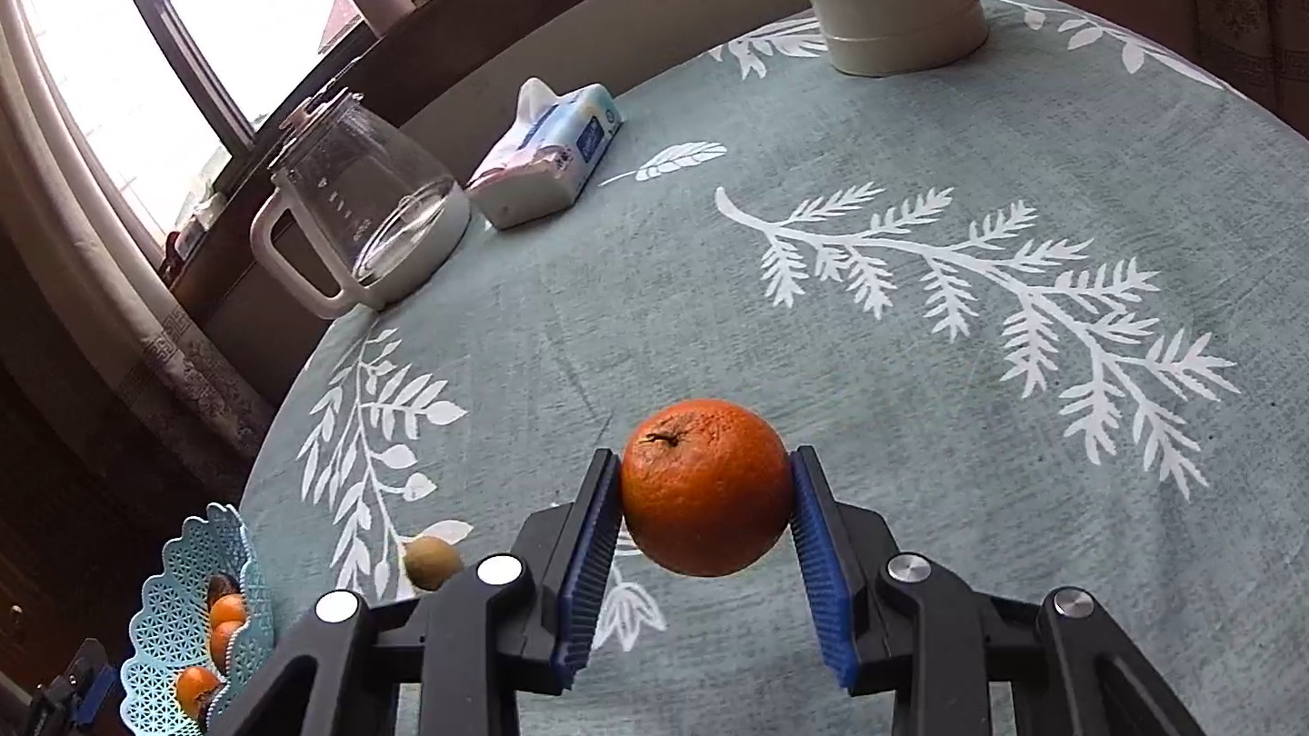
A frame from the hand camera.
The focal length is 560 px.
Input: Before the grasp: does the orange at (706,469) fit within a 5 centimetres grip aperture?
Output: Yes
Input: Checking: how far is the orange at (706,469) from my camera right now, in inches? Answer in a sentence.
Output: Seen from the camera, the orange at (706,469) lies at a depth of 4.1 inches.
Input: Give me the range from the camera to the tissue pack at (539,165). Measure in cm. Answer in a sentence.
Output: The tissue pack at (539,165) appears at a camera distance of 39.3 centimetres.
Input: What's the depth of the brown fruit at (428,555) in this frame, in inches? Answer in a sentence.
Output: From the viewpoint of this photo, the brown fruit at (428,555) is 8.0 inches away.
